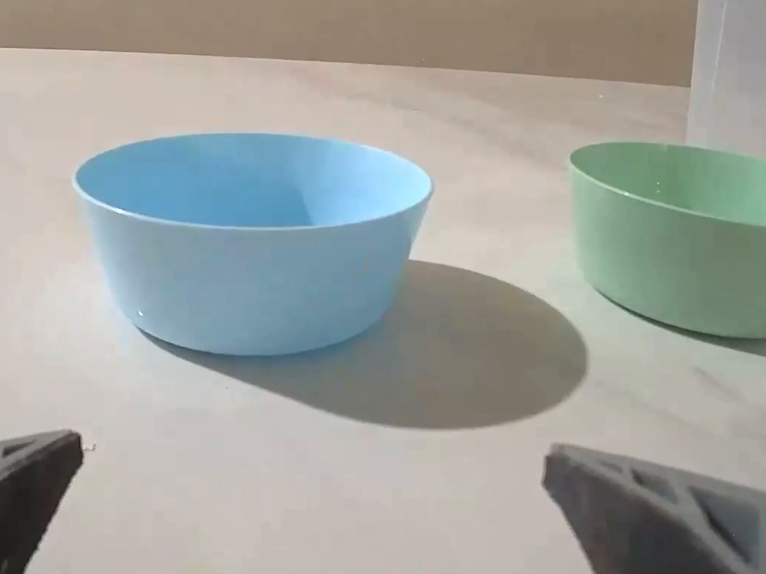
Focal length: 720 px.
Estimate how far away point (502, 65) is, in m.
1.174
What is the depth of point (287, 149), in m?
0.296
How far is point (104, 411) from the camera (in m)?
0.190
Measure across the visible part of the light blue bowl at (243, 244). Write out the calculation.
True size: about 9.4 cm
Edge pixels: (93, 241), (410, 247)
Size in pixels = sqrt((410 - 93)^2 + (247 - 241)^2) = 317 px
